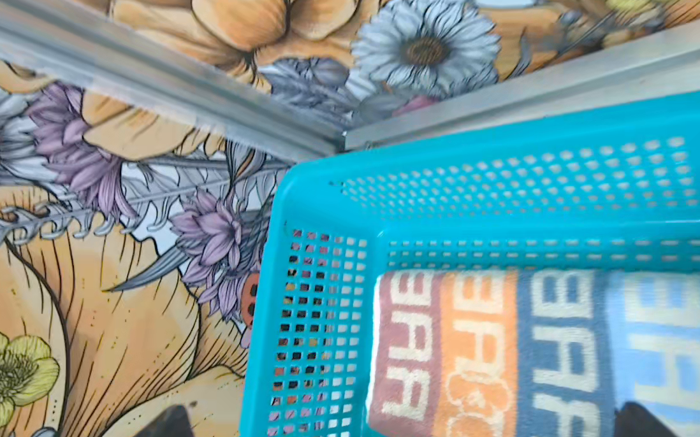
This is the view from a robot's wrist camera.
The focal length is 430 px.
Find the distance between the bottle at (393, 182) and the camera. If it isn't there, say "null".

null

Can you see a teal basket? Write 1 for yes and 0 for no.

1

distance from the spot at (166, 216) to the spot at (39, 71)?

135 millimeters

